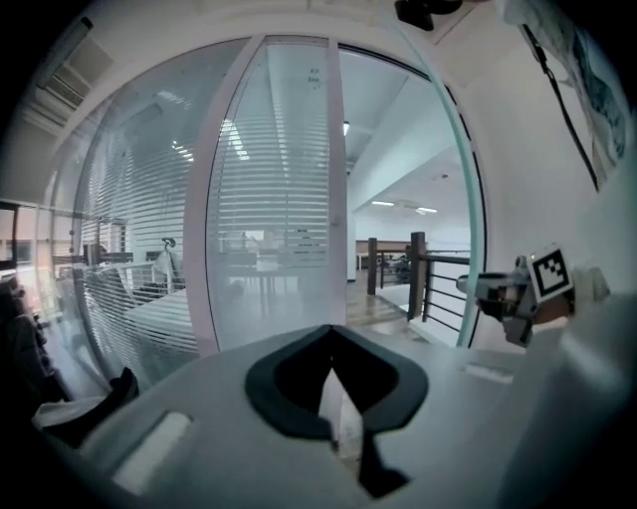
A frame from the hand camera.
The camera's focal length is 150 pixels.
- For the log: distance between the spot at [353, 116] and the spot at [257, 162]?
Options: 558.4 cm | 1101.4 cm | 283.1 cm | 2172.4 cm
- 283.1 cm
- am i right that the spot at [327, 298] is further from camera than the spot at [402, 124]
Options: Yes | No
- No
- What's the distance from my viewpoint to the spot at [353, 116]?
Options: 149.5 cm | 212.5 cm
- 212.5 cm
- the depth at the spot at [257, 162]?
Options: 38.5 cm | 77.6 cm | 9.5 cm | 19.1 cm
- 38.5 cm
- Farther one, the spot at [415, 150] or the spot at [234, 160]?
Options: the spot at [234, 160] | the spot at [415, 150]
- the spot at [415, 150]
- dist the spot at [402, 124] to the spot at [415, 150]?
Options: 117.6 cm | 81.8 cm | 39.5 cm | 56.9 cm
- 56.9 cm
